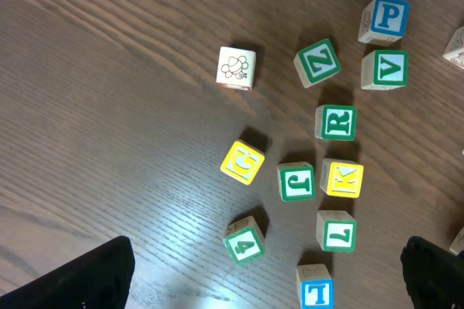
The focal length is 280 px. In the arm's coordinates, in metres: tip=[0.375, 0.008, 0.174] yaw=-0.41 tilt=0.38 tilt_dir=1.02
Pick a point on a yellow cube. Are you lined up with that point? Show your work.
Yellow cube: at (243, 160)
Going straight down, the gripper lands at: (254, 179)
Gap right in the image ≈ -0.010 m
Gap up in the image ≈ 0.016 m
Image right, in the arm's axes = (cos(yaw), sin(yaw)) = (cos(-0.41), sin(-0.41)) = (0.917, -0.399)
Image up, in the arm's axes = (-sin(yaw), cos(yaw)) = (0.399, 0.917)
Move = gap right · image right + gap up · image up = -0.010 · (0.917, -0.399) + 0.016 · (0.399, 0.917) = (-0.003, 0.019) m
New position = tip + move = (0.375, 0.008) + (-0.003, 0.019) = (0.372, 0.027) m
Distance to move = √((-0.003)² + 0.019²) = 0.019 m
Lined up (within 0.02 m)? 0.019 < 0.02, so yes
